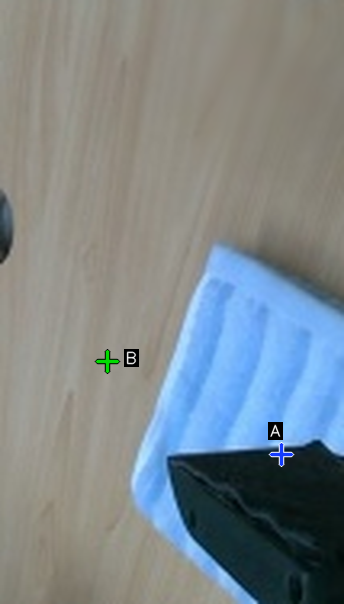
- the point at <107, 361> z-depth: 35.5 cm.
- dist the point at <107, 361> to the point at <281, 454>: 26.4 cm.
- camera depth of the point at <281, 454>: 9.6 cm.
